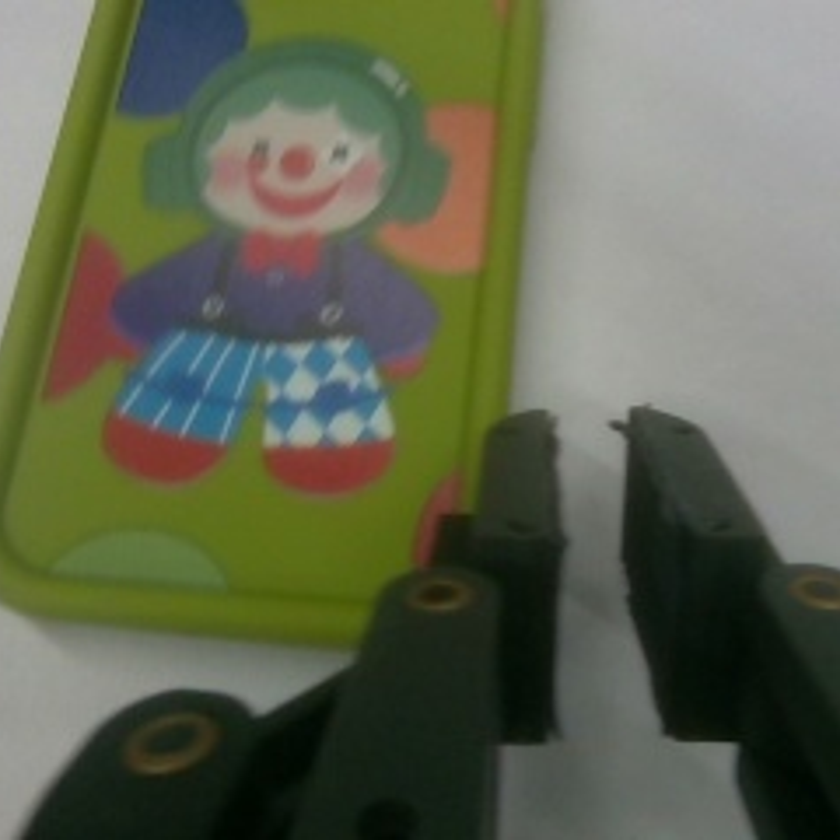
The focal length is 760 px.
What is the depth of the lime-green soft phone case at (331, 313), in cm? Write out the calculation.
Real span ≈ 7.6 cm
Edge pixels: (20, 284), (508, 330)
Span in pixels = √((508 - 20)² + (330 - 284)²) = 490 px
Distance from the camera = focal length × real span / span in pixels = 760 × 7.6 / 490 = 11.8 cm
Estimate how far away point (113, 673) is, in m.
0.11
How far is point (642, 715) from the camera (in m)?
0.11
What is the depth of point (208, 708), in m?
0.06
